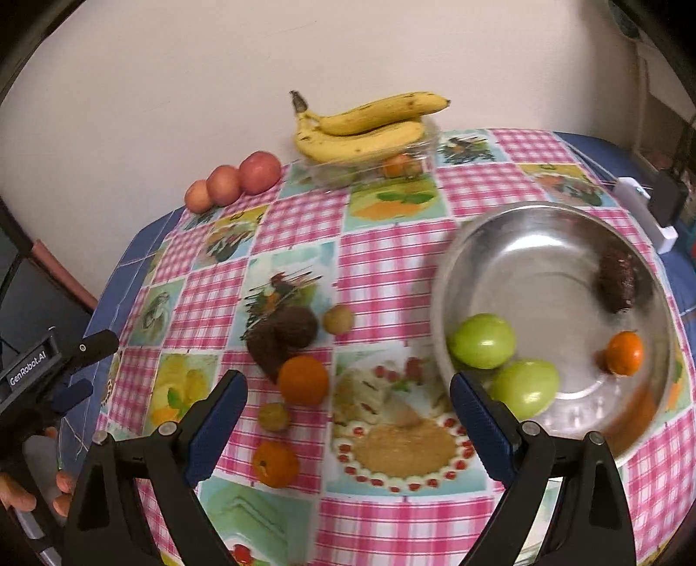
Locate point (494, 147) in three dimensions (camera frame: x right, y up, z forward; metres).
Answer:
(0.230, 0.236, 0.319)

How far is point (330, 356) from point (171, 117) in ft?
1.90

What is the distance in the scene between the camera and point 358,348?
21.8cm

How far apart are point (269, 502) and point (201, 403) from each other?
5.95 inches

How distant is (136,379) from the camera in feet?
0.92

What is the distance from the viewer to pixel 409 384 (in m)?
0.19

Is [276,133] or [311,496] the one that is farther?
[276,133]

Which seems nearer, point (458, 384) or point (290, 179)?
point (458, 384)

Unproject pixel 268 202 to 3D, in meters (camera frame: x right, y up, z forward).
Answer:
(-0.128, 0.159, 0.405)

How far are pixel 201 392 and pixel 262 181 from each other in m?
0.34

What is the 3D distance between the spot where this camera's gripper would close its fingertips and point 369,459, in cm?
8.8

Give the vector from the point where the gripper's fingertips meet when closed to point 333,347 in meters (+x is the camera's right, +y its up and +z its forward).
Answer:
(-0.012, -0.005, 0.096)

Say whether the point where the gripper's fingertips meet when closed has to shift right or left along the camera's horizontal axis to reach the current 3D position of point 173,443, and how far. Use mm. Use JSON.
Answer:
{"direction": "left", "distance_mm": 52}

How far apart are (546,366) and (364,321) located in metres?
0.15

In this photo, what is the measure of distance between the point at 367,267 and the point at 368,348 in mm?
82

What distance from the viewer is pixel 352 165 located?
298 mm

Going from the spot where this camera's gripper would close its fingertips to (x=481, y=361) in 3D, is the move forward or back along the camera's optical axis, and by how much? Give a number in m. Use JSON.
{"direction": "forward", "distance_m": 0.023}

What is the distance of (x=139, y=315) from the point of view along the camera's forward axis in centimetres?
36.2

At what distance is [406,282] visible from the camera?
0.775 ft

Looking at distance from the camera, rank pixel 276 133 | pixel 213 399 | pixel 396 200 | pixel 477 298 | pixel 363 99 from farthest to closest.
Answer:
1. pixel 276 133
2. pixel 363 99
3. pixel 396 200
4. pixel 477 298
5. pixel 213 399

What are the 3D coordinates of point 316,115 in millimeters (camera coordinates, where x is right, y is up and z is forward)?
(-42, 254, 305)

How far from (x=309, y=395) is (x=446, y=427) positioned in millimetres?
101

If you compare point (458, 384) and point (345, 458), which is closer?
point (458, 384)

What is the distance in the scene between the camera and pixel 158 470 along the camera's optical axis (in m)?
0.04

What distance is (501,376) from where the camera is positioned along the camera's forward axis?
0.474 feet

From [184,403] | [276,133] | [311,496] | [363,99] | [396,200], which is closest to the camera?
[311,496]

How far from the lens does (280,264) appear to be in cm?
29.9
